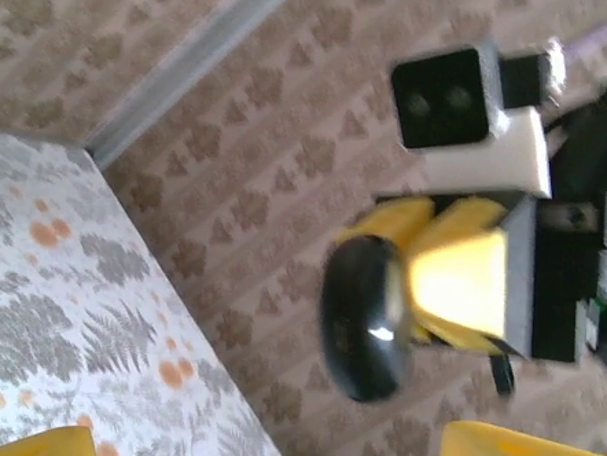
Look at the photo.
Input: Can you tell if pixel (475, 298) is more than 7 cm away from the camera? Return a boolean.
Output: True
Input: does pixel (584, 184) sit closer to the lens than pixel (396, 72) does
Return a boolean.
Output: False
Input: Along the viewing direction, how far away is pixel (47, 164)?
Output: 74.9 cm.
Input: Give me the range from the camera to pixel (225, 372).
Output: 79.6 cm.
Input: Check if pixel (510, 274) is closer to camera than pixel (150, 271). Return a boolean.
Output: True
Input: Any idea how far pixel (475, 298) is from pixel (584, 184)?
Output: 14.1 cm.
